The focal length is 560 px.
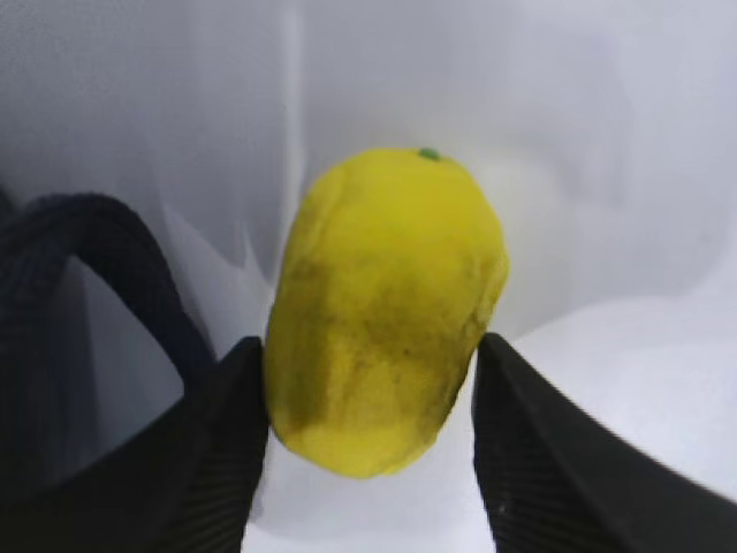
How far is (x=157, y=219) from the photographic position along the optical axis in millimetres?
157

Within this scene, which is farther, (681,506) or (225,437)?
(225,437)

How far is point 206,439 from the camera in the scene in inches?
3.27

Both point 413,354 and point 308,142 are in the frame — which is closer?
point 413,354

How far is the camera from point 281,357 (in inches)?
4.25

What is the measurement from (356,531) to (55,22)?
162mm

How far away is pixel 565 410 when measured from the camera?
88 millimetres

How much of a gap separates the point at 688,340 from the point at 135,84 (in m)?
0.14

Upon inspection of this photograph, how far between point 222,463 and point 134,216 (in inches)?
3.56

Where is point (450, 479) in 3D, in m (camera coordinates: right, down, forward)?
(0.021, 0.059, 0.149)

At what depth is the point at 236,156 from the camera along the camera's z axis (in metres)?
0.14

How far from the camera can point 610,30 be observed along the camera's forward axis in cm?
10.7

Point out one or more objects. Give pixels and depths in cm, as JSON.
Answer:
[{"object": "loop handle", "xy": [81, 277], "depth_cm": 16.4}, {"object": "lemon", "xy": [385, 312], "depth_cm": 10.2}]

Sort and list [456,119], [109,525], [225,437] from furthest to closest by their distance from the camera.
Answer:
[456,119] > [225,437] > [109,525]

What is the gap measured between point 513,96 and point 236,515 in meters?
0.10

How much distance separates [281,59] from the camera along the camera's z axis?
0.429 ft

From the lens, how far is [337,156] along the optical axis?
133 millimetres

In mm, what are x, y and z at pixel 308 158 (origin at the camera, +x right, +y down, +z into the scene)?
(-15, -23, 136)
